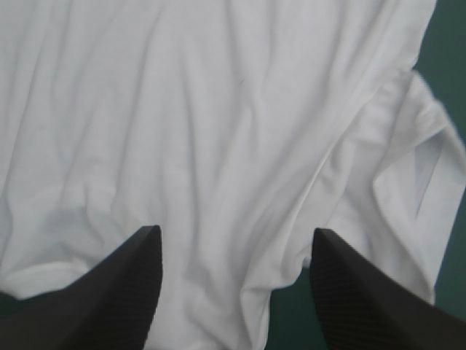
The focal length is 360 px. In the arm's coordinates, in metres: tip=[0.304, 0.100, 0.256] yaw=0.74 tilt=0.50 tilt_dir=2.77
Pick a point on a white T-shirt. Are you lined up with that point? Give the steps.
White T-shirt: at (242, 125)
Where the gripper would land: (283, 215)
Gap right in the image ≈ -0.036 m
Gap up in the image ≈ 0.075 m
Image right, in the arm's axes = (cos(yaw), sin(yaw)) = (cos(0.74), sin(0.74)) = (0.738, 0.674)
Image up, in the arm's axes = (-sin(yaw), cos(yaw)) = (-0.674, 0.738)
Move = gap right × image right + gap up × image up = -0.036 × (0.738, 0.674) + 0.075 × (-0.674, 0.738) = (-0.077, 0.031) m
Target = tip + move = (0.304, 0.100) + (-0.077, 0.031) = (0.227, 0.131) m
Distance to move = √((-0.077)² + 0.031²) = 0.083 m
Lined up (within 0.02 m)? 0.083 ≥ 0.02, so no
